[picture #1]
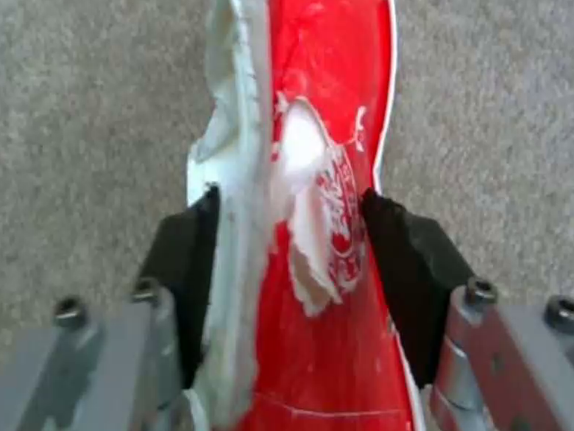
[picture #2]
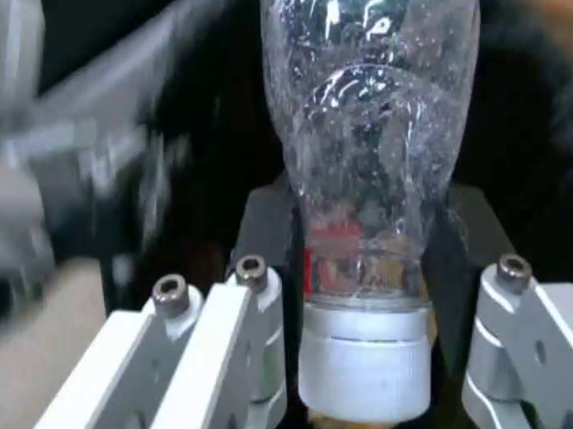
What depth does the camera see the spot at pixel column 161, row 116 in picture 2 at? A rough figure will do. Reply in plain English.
The distance from the camera to the spot at pixel column 161, row 116 in picture 2 is 0.23 m.
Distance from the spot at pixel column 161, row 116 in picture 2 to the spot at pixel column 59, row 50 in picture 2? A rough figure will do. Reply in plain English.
In the real scene, the spot at pixel column 59, row 50 in picture 2 and the spot at pixel column 161, row 116 in picture 2 are separated by 0.42 m, point to point.
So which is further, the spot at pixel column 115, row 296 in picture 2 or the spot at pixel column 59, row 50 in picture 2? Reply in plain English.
Depth comparison of the spot at pixel column 115, row 296 in picture 2 and the spot at pixel column 59, row 50 in picture 2: the farther is the spot at pixel column 59, row 50 in picture 2.
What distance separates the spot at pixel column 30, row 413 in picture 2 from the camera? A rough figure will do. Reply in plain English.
The spot at pixel column 30, row 413 in picture 2 is at a depth of 0.57 m.
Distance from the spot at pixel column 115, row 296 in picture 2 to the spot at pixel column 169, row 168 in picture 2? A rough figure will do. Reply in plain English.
A string stretched from the spot at pixel column 169, row 168 in picture 2 to the spot at pixel column 115, row 296 in picture 2 would measure 0.06 m.
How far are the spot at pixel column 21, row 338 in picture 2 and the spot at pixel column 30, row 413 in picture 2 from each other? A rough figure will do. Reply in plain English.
The 3D distance between the spot at pixel column 21, row 338 in picture 2 and the spot at pixel column 30, row 413 in picture 2 comes to 0.10 m.
